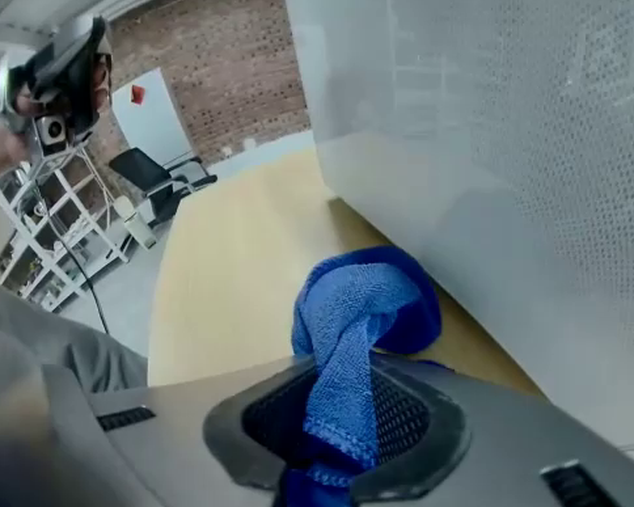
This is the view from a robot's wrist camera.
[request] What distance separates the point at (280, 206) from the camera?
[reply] 33.6 cm
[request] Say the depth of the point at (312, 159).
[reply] 43.8 cm
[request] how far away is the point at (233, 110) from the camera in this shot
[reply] 211.4 cm
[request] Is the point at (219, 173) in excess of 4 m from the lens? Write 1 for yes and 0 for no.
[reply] 0
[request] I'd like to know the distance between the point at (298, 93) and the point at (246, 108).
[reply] 69.2 cm
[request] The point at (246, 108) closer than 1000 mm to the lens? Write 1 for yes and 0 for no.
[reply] 0
